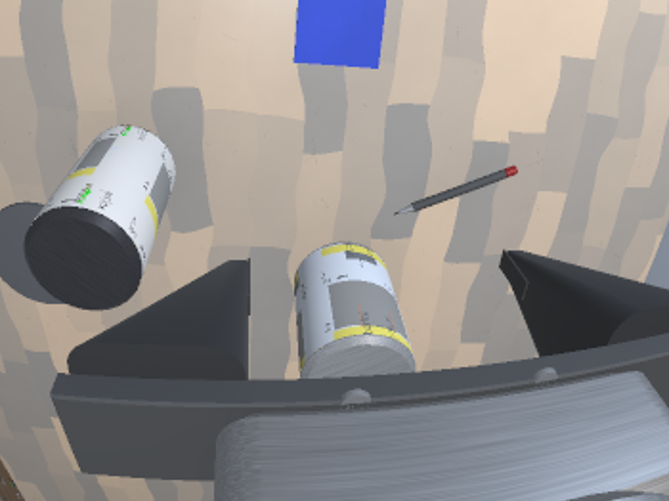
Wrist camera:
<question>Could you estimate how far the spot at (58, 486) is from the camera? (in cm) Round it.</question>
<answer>58 centimetres.</answer>
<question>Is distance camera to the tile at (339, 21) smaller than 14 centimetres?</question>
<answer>Nope.</answer>
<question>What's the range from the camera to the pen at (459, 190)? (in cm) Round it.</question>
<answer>38 centimetres.</answer>
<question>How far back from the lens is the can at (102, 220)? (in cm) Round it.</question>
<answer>24 centimetres.</answer>
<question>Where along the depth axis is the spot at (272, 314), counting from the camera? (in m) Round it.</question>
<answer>0.44 metres.</answer>
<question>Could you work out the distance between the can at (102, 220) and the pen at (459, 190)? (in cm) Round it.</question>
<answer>25 centimetres.</answer>
